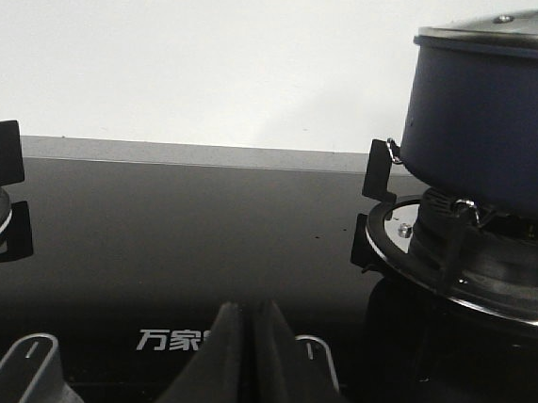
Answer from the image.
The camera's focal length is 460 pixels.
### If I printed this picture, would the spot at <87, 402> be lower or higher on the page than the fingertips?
lower

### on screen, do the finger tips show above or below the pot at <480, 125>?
below

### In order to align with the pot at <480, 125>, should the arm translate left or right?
right

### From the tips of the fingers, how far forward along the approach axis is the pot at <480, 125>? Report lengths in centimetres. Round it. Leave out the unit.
15

